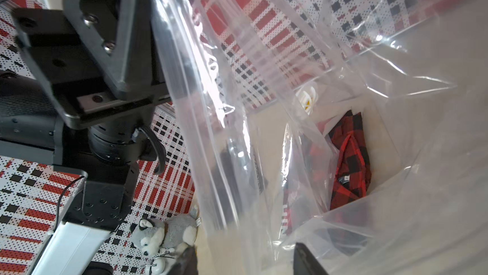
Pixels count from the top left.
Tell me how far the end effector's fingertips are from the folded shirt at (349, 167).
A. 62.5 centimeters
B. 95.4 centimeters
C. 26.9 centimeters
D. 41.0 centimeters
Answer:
D
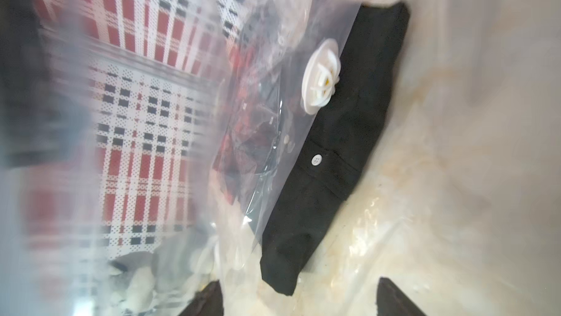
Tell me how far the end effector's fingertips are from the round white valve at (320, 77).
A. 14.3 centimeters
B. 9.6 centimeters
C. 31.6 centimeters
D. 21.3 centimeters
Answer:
A
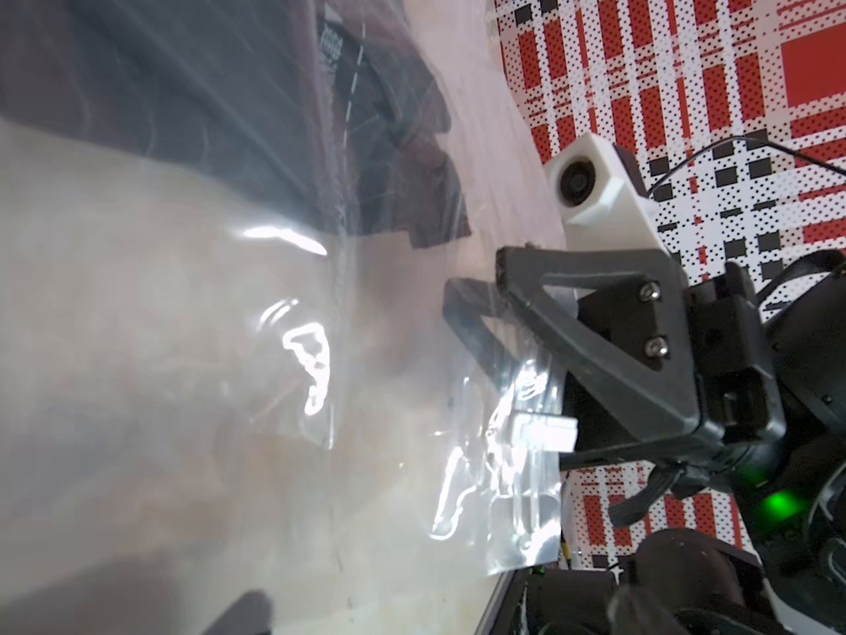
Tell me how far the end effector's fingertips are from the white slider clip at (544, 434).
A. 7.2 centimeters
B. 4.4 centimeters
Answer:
A
